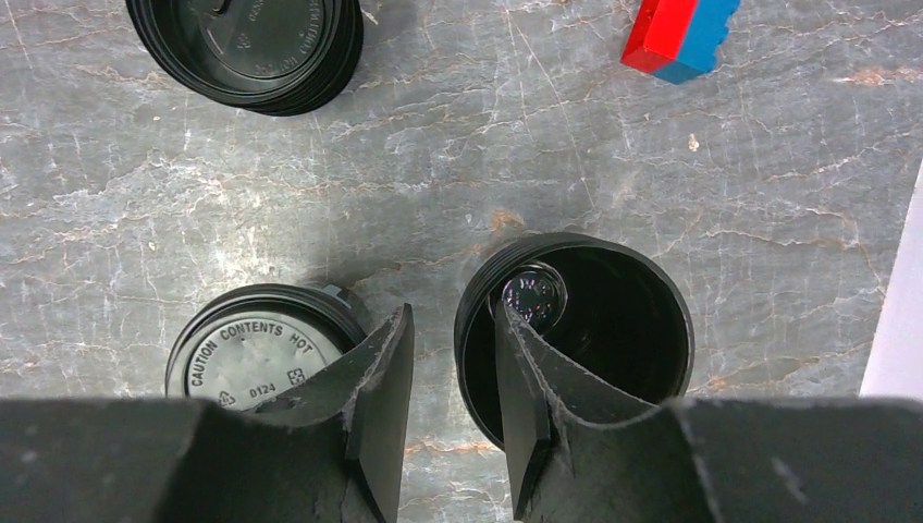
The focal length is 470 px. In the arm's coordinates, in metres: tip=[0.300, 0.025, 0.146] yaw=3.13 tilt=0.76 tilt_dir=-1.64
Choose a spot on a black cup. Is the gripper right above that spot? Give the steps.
Black cup: pixel (591, 293)
Where the gripper would land: (444, 260)
Offset right in the picture ≈ 0.078 m
Offset up in the picture ≈ -0.013 m
Picture right, in the arm's axes = (cos(yaw), sin(yaw)) = (cos(3.13), sin(3.13)) = (-1.000, 0.012)
Picture up, in the arm's axes = (-sin(yaw), cos(yaw)) = (-0.012, -1.000)
Move = offset right × picture right + offset up × picture up = 0.078 × (-1.000, 0.012) + (-0.013) × (-0.012, -1.000) = (-0.078, 0.014) m
Target = tip + move = (0.300, 0.025) + (-0.078, 0.014) = (0.222, 0.039) m
Length of the move = √((-0.078)² + 0.014²) = 0.079 m
Lined up (within 0.02 m)? 0.079 ≥ 0.02, so no
